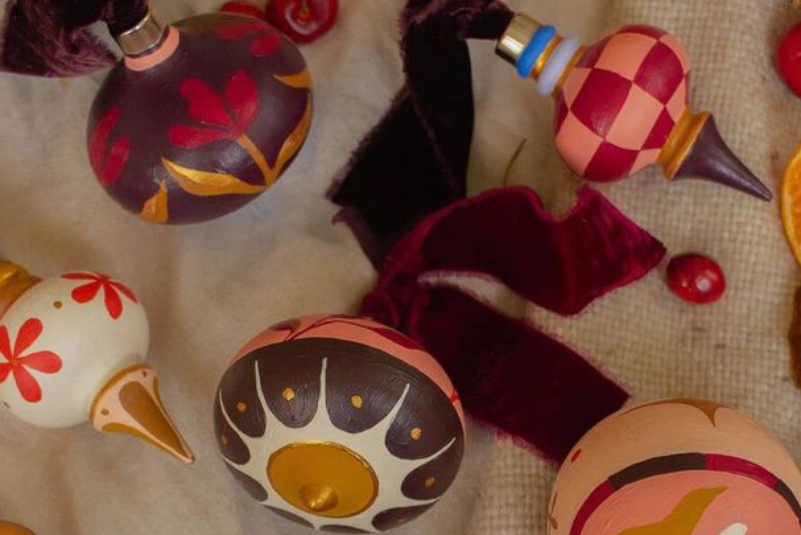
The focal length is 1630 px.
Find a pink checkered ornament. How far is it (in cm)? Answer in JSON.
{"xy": [623, 103], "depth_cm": 49.5}
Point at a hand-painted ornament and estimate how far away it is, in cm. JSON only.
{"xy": [684, 527], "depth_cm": 45.3}
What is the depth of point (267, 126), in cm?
49.9
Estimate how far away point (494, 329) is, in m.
0.52
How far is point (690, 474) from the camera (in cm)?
45.6
